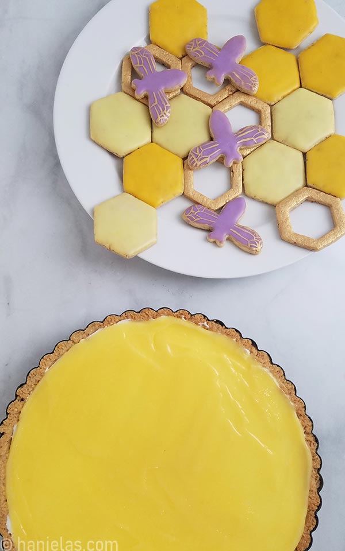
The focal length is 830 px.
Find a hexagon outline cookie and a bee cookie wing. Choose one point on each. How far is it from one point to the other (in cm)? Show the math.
Hexagon outline cookie: at (251, 106), depth ≈ 66.5 cm
Bee cookie wing: at (202, 51), depth ≈ 65.9 cm
Offset across the image ≈ 5.8 cm
Depth offset = 66.5 - 65.9 = 0.6 cm
Total distance = sqrt(offset across the image^2 + depth offset^2) = sqrt(5.8^2 + 0.6^2) = 5.8 cm
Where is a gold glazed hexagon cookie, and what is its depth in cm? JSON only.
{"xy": [119, 124], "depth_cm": 65.2}
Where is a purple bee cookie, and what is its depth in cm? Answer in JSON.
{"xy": [225, 142], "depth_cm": 64.6}
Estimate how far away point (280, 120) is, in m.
0.659
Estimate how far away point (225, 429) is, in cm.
58.8
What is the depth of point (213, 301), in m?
0.667
